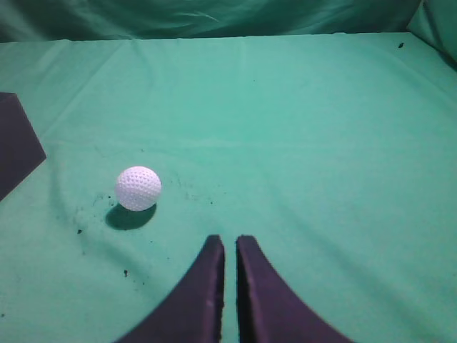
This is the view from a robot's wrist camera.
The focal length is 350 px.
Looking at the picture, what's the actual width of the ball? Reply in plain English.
A gripper closing on the ball needs an opening of about 3.9 centimeters.
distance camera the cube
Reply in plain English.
From the lens, the cube is about 35.3 centimeters away.
